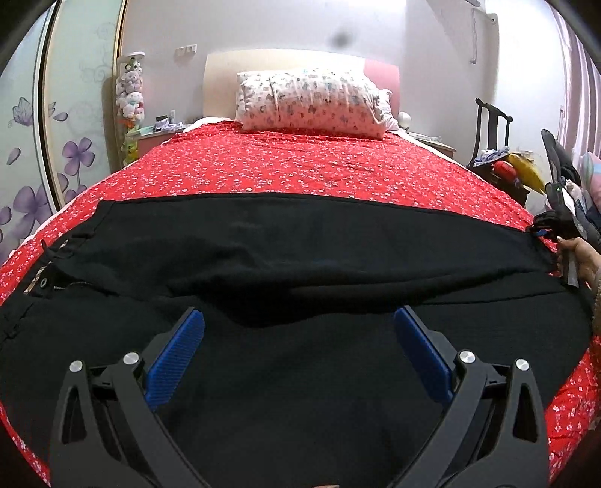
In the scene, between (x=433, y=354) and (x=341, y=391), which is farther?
(x=341, y=391)

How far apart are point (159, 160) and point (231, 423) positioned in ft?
2.397

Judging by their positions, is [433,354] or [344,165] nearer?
[433,354]

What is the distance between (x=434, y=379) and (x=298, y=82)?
1.167 meters

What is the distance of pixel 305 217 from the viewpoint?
305 millimetres

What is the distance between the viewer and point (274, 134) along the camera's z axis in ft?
2.867

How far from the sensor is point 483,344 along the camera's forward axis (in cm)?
13.7

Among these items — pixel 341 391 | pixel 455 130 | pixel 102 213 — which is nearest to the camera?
pixel 341 391

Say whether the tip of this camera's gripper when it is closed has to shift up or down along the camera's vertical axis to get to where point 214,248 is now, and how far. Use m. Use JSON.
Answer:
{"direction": "up", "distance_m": 0.033}

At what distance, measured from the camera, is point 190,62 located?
123.0 centimetres

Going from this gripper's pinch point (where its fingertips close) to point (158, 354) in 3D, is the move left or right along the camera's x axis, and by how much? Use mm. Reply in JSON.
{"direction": "left", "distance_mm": 53}

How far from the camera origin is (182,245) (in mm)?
210

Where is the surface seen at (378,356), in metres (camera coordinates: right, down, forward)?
(0.055, 0.076, 0.140)

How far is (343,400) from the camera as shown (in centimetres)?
11.1

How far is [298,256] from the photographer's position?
24.5cm

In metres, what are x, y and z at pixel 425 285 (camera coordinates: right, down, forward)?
(0.120, 0.037, 0.194)

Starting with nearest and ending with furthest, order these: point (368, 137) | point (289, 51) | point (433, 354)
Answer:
point (433, 354) < point (368, 137) < point (289, 51)

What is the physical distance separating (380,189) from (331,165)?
0.610 ft

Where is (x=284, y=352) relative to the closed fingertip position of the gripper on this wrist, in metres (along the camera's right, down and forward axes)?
(-0.010, 0.037, 0.013)

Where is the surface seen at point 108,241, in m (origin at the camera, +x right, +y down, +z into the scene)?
(-0.239, -0.005, 0.215)

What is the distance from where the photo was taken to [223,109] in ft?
4.602

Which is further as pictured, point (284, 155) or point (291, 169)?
point (284, 155)

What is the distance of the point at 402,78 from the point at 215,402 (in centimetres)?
213.3

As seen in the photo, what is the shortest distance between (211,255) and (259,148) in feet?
1.968

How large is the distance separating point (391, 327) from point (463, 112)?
234.0cm

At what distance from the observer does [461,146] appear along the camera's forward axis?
5.249 feet

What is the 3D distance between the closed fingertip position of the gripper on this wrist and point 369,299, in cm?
7.7
